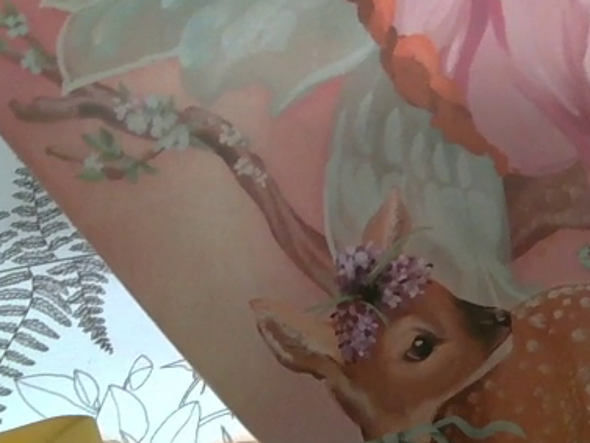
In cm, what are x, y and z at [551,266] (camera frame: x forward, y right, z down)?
(8.9, 3.9, 0.7)

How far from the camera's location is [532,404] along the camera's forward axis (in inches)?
3.33

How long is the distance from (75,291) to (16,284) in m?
0.02

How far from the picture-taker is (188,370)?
7.09 inches

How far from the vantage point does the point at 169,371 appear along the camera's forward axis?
0.18 m

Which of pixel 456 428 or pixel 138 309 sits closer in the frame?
pixel 456 428

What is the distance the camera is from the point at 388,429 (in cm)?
8.6

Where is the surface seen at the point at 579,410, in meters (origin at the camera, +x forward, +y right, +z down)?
(0.084, 0.041, 0.027)

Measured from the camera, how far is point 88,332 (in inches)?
7.22

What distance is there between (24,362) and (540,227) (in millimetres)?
155

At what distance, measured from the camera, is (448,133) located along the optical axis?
0.09 meters

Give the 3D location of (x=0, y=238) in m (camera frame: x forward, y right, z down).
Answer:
(0.187, -0.085, 0.005)

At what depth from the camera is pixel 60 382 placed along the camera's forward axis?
0.603ft

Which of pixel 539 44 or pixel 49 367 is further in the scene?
pixel 49 367

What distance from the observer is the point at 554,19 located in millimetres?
93

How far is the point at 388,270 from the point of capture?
0.294ft

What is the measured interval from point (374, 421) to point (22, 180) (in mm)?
141

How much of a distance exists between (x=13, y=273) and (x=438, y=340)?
143mm

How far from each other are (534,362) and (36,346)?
5.84 inches

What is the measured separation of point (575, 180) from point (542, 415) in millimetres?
35
